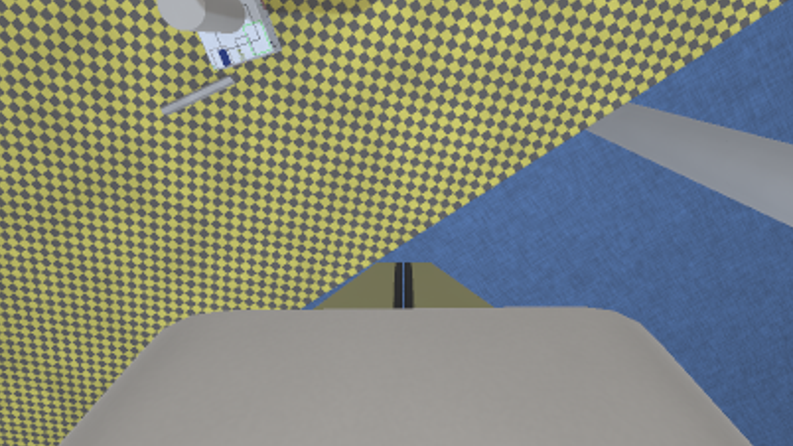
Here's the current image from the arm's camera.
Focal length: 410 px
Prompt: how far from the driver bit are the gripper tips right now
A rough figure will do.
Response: About 32 centimeters.

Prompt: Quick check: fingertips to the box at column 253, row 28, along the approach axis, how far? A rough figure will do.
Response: About 24 centimeters.

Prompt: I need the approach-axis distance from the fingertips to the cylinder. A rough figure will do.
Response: About 17 centimeters.

